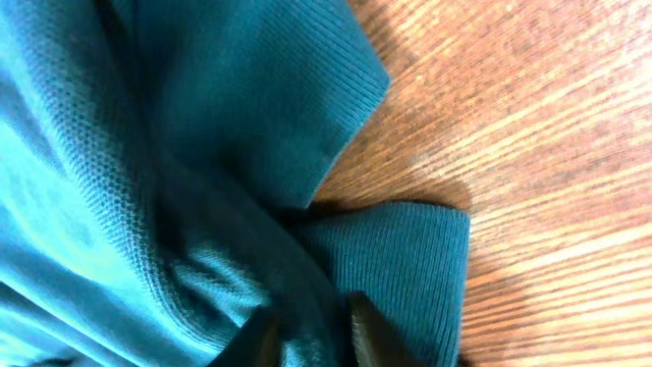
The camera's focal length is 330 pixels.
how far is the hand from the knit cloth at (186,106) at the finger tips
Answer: 7.1 centimeters, roughly.
